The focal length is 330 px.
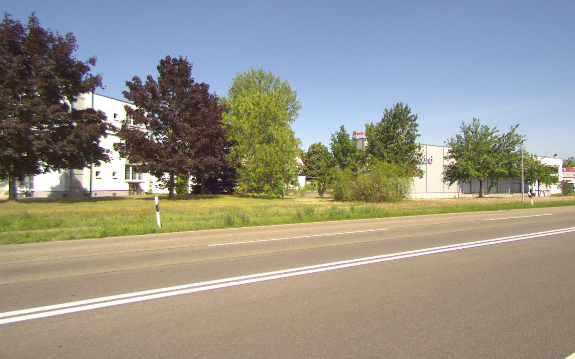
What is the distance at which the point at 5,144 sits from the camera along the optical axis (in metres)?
17.0

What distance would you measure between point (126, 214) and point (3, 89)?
10009 millimetres

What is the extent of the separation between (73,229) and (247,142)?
1876cm

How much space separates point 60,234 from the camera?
9.00 meters

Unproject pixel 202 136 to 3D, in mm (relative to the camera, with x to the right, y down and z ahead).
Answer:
(-5991, -2908, 22825)

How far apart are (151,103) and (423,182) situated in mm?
50791

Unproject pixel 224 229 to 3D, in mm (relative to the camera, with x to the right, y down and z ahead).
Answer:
(-1985, 1510, 10285)

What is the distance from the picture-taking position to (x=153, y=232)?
31.8 ft

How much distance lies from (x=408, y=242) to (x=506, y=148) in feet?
117

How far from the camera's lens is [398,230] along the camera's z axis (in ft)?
32.5

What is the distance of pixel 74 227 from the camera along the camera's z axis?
11.3 metres

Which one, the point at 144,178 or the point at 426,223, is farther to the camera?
the point at 144,178

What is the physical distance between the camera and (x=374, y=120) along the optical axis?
113 feet

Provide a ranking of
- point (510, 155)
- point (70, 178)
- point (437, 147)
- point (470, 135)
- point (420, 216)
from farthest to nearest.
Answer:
point (437, 147) > point (470, 135) > point (510, 155) > point (70, 178) > point (420, 216)

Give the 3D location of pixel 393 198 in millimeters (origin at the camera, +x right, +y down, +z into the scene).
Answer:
(7633, 1299, 23748)

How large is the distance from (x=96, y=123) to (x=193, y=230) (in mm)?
14463

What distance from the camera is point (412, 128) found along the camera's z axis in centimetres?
3002

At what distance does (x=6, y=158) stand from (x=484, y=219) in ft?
76.9

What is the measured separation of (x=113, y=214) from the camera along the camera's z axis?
14.0 m

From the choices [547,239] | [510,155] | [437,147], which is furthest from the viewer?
[437,147]

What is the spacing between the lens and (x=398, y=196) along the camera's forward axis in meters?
24.2

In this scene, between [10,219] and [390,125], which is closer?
[10,219]
